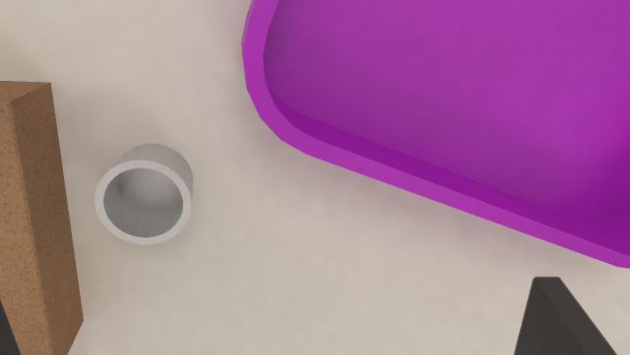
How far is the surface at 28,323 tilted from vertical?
Roughly 90 deg.
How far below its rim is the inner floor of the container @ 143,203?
Roughly 23 mm.
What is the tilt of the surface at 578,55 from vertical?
Roughly 90 deg.
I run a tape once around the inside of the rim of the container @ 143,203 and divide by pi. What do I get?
Roughly 29 mm.
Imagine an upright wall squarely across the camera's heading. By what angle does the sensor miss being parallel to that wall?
Roughly 67 deg.
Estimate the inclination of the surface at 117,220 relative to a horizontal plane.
Roughly 87 deg.
